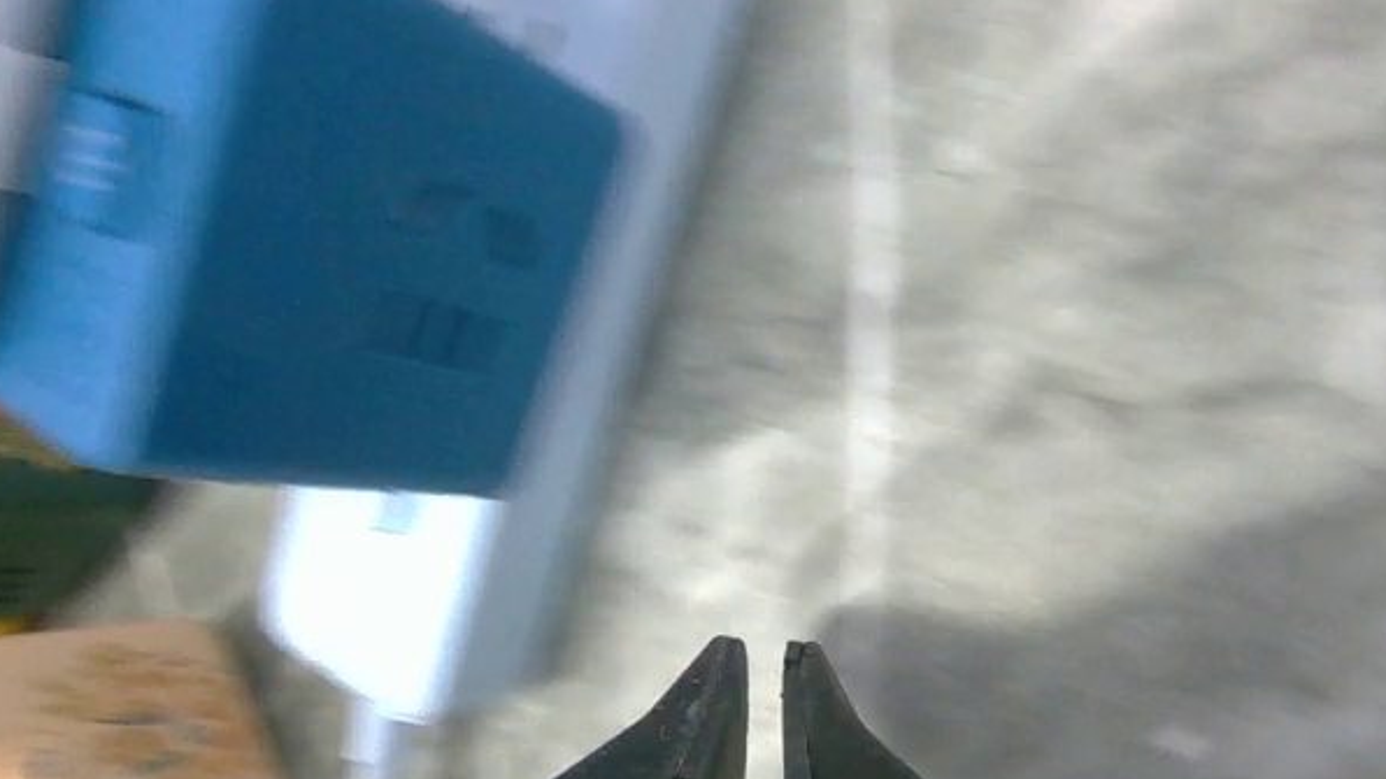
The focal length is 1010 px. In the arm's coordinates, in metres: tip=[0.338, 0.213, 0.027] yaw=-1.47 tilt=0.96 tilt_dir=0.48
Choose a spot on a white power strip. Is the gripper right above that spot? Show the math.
White power strip: pixel (417, 584)
Where the gripper would land: (817, 649)
Error right in the image: about -0.057 m
Error up in the image: about 0.011 m
Image right, in the arm's axes = (cos(yaw), sin(yaw)) = (cos(-1.47), sin(-1.47)) = (0.101, -0.995)
Image up, in the arm's axes = (-sin(yaw), cos(yaw)) = (0.995, 0.101)
Move = error right * image right + error up * image up = -0.057 * (0.101, -0.995) + 0.011 * (0.995, 0.101) = (0.005, 0.058) m
Target = tip + move = (0.338, 0.213) + (0.005, 0.058) = (0.343, 0.271) m
Length of the move = sqrt(0.005^2 + 0.058^2) = 0.058 m
Lined up (within 0.02 m)? 0.058 >= 0.02, so no
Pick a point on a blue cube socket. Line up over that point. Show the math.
Blue cube socket: pixel (329, 173)
Where the gripper would land: (817, 649)
Error right in the image: about -0.019 m
Error up in the image: about 0.058 m
Image right, in the arm's axes = (cos(yaw), sin(yaw)) = (cos(-1.47), sin(-1.47)) = (0.101, -0.995)
Image up, in the arm's axes = (-sin(yaw), cos(yaw)) = (0.995, 0.101)
Move = error right * image right + error up * image up = -0.019 * (0.101, -0.995) + 0.058 * (0.995, 0.101) = (0.056, 0.025) m
Target = tip + move = (0.338, 0.213) + (0.056, 0.025) = (0.394, 0.238) m
Length of the move = sqrt(0.056^2 + 0.025^2) = 0.061 m
Lined up before the move (within 0.02 m)? 0.061 >= 0.02, so no
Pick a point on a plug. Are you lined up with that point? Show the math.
Plug: pixel (75, 724)
Where the gripper would land: (817, 649)
Error right in the image: about -0.134 m
Error up in the image: about -0.017 m
Image right, in the arm's axes = (cos(yaw), sin(yaw)) = (cos(-1.47), sin(-1.47)) = (0.101, -0.995)
Image up, in the arm's axes = (-sin(yaw), cos(yaw)) = (0.995, 0.101)
Move = error right * image right + error up * image up = -0.134 * (0.101, -0.995) + (-0.017) * (0.995, 0.101) = (-0.030, 0.132) m
Target = tip + move = (0.338, 0.213) + (-0.030, 0.132) = (0.308, 0.345) m
Length of the move = sqrt((-0.030)^2 + 0.132^2) = 0.135 m
Lined up (within 0.02 m)? 0.135 >= 0.02, so no
